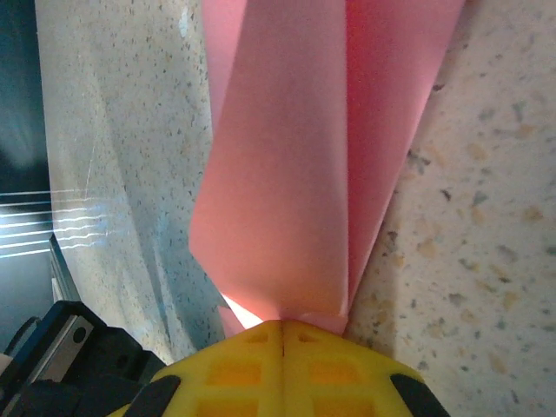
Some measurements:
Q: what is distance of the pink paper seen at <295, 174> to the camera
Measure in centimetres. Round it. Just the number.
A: 9
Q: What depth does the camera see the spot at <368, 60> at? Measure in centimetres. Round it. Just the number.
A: 7
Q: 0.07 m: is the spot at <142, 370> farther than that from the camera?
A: yes
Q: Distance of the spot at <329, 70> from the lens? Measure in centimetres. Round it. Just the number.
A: 7
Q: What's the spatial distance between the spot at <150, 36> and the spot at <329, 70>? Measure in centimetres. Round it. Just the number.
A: 12
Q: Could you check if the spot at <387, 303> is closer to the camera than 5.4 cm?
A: no
